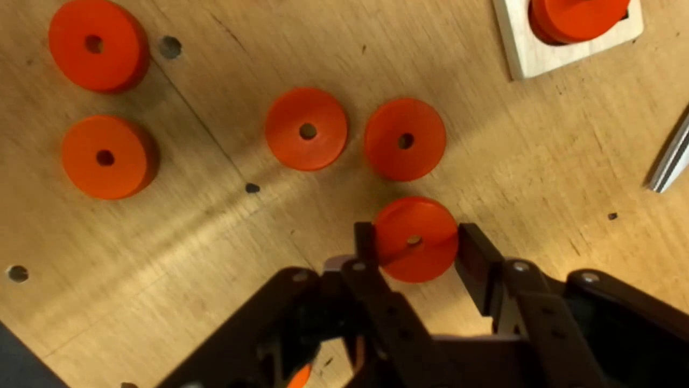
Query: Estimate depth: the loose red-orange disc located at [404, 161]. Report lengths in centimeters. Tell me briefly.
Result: The loose red-orange disc located at [404, 161] lies at roughly 17.6 cm from the camera.
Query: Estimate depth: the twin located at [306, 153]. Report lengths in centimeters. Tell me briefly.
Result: The twin located at [306, 153] lies at roughly 17.3 cm from the camera.
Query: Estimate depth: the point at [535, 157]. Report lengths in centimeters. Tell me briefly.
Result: The point at [535, 157] lies at roughly 18.9 cm from the camera.
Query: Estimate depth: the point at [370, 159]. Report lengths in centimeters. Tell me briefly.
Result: The point at [370, 159] lies at roughly 17.6 cm from the camera.
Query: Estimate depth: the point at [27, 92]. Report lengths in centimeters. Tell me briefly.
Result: The point at [27, 92] lies at roughly 17.0 cm from the camera.
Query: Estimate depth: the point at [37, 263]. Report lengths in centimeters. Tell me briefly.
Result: The point at [37, 263] lies at roughly 18.9 cm from the camera.
